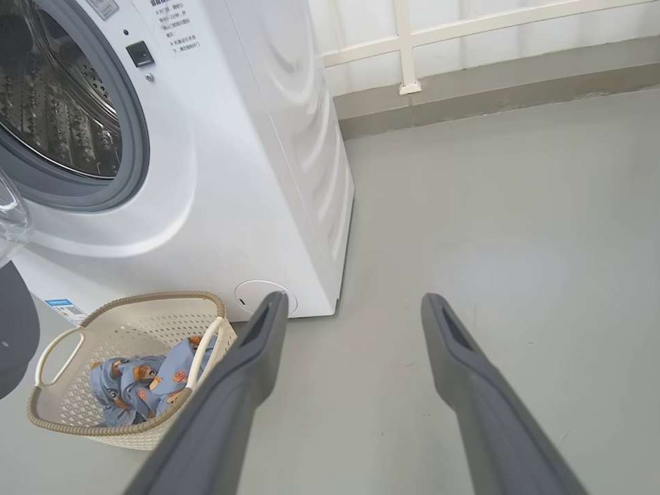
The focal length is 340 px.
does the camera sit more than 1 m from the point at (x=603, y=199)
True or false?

False

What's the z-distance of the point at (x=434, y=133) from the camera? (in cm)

99.8 cm

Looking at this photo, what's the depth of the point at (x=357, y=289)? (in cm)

62.9 cm

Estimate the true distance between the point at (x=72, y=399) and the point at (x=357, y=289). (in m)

0.485 m

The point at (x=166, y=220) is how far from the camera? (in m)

0.492 m

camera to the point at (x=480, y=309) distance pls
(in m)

0.522 m

